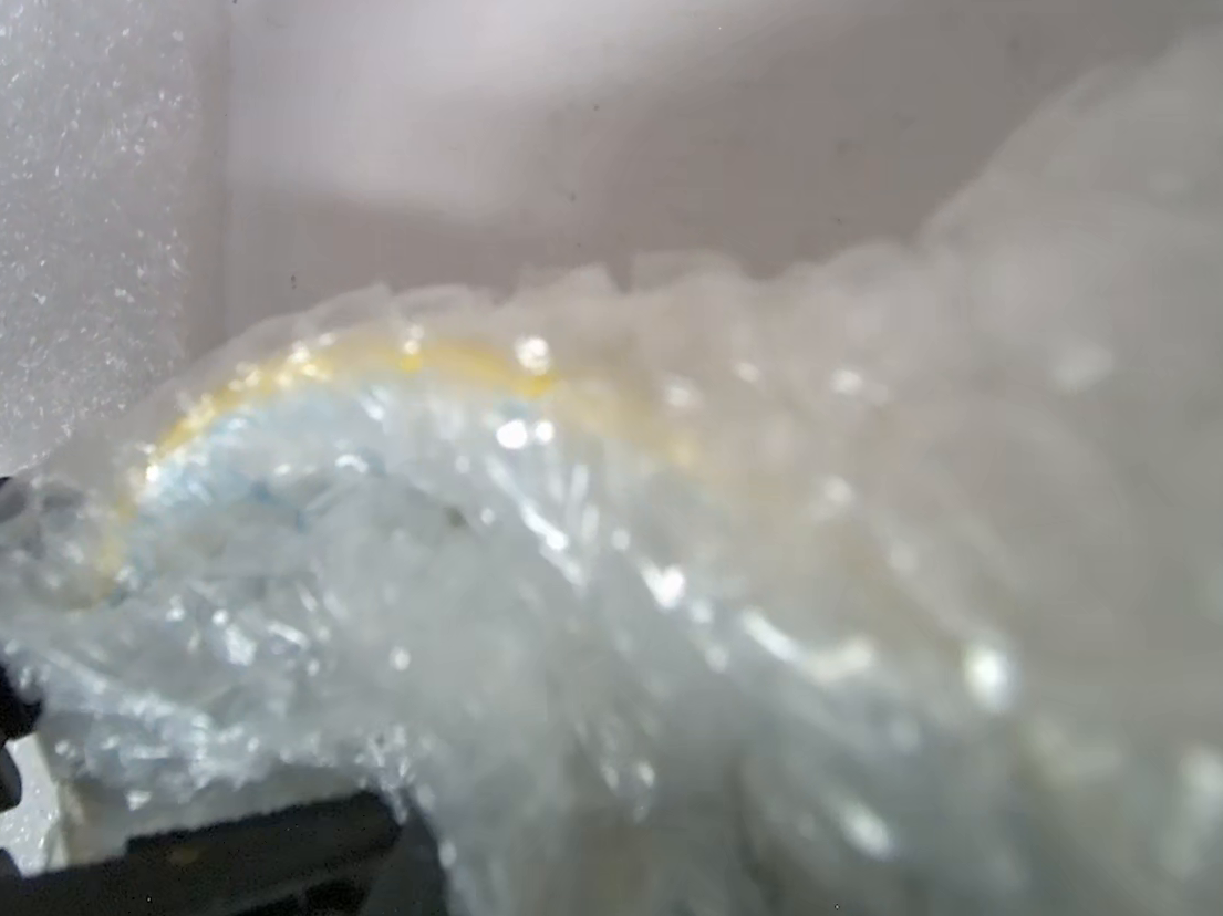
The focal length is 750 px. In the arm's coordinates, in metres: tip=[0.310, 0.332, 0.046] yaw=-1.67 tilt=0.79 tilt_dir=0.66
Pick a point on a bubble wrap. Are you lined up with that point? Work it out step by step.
Bubble wrap: pixel (45, 42)
Going straight down, the gripper lands at: (578, 777)
Gap right in the picture: about -0.242 m
Gap up in the picture: about 0.164 m
Picture right, in the arm's axes = (cos(yaw), sin(yaw)) = (cos(-1.67), sin(-1.67)) = (-0.099, -0.995)
Picture up, in the arm's axes = (-sin(yaw), cos(yaw)) = (0.995, -0.099)
Move = gap right * picture right + gap up * picture up = -0.242 * (-0.099, -0.995) + 0.164 * (0.995, -0.099) = (0.187, 0.225) m
New position = tip + move = (0.310, 0.332) + (0.187, 0.225) = (0.497, 0.557) m
Length of the move = sqrt(0.187^2 + 0.225^2) = 0.293 m
Lined up (within 0.02 m)? 0.293 >= 0.02, so no
